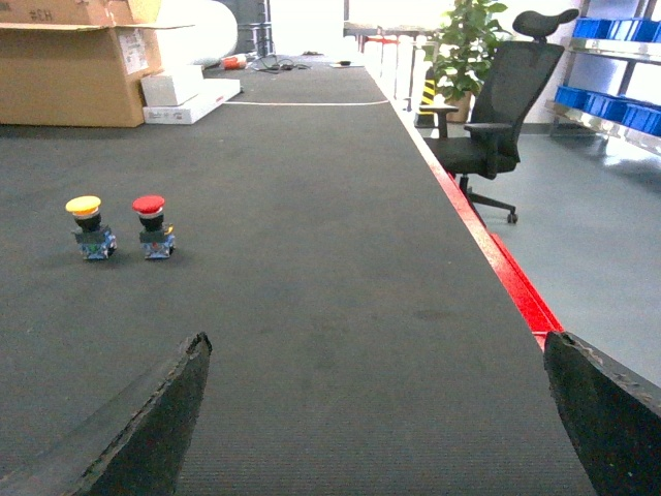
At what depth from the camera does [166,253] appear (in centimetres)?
54.1

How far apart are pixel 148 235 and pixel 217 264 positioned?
93 millimetres

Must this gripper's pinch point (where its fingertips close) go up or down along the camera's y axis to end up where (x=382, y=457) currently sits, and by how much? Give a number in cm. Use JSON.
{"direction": "down", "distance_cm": 12.9}

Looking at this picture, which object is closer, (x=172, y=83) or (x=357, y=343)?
(x=357, y=343)

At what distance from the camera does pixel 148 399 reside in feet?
0.245

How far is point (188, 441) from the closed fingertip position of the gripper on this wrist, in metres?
0.046

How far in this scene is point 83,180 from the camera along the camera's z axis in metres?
0.796

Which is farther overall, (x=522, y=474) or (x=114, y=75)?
(x=114, y=75)

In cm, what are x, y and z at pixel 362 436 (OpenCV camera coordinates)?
(1.9, 14.1, 32.7)

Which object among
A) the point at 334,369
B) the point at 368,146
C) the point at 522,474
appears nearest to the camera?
the point at 522,474

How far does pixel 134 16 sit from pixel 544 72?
178.1 centimetres

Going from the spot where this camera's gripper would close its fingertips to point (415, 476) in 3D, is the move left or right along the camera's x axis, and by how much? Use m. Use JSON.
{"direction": "right", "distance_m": 0.048}

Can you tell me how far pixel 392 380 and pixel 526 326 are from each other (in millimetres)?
168

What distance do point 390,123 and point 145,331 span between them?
3.196ft

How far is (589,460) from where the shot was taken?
84 mm

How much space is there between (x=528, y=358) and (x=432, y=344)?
0.091m

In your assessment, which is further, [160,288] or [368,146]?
[368,146]

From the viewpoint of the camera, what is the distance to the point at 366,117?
127.1cm

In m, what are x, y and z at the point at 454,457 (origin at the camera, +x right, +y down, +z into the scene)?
(0.089, 0.152, 0.315)

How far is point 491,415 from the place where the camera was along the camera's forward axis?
34.4 cm

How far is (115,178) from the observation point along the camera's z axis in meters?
0.809

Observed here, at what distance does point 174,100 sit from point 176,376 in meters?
1.239

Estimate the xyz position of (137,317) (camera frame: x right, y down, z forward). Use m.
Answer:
(-0.213, 0.064, 0.442)

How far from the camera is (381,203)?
72.4 centimetres

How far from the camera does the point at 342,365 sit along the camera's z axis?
0.387 m

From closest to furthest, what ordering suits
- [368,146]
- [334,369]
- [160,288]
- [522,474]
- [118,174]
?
[522,474]
[334,369]
[160,288]
[118,174]
[368,146]

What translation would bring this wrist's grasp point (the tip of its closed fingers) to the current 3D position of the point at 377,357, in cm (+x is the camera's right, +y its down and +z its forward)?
(2.9, 7.2, 29.6)
